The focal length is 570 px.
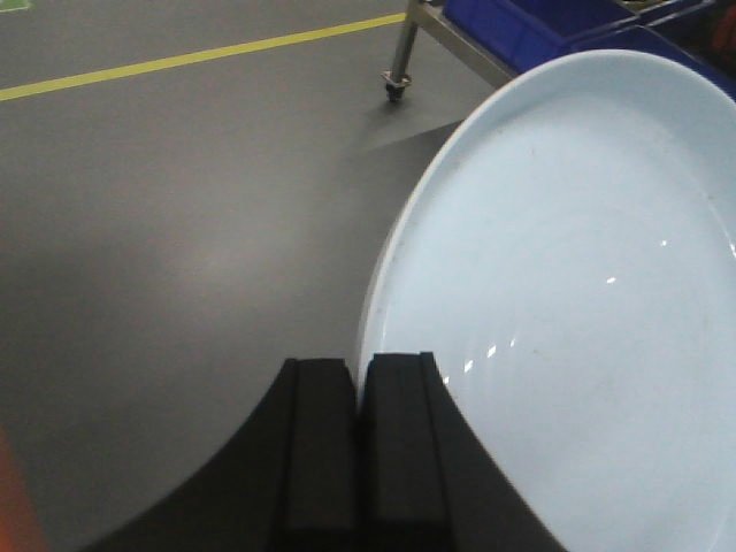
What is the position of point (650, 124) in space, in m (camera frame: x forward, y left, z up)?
(0.186, -0.094, 0.041)

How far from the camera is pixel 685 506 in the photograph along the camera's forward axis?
182mm

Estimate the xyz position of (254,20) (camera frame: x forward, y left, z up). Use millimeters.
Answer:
(2219, 407, 901)

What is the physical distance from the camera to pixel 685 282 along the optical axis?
0.642 ft

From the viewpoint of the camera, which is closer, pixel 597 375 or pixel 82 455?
pixel 597 375

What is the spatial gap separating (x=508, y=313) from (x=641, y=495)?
0.074m

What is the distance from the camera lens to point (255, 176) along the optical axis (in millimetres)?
1667

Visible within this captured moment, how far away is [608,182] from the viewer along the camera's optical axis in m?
0.181

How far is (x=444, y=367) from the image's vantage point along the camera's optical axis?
15.1cm

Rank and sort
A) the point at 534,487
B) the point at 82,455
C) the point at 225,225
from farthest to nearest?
1. the point at 225,225
2. the point at 82,455
3. the point at 534,487

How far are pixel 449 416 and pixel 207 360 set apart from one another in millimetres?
1021

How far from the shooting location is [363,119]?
6.373ft

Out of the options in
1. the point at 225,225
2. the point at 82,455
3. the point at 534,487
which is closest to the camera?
the point at 534,487

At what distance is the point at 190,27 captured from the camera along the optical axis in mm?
2107

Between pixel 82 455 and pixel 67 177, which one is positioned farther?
pixel 67 177

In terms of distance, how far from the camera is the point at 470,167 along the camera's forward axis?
0.157 metres

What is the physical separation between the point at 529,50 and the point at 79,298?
50.06 inches

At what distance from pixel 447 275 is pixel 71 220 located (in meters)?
1.496

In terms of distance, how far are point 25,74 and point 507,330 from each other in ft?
6.597

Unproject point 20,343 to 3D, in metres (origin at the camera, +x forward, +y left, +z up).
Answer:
(1.011, 0.602, -0.164)

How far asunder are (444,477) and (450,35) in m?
1.722

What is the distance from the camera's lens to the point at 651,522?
0.577ft
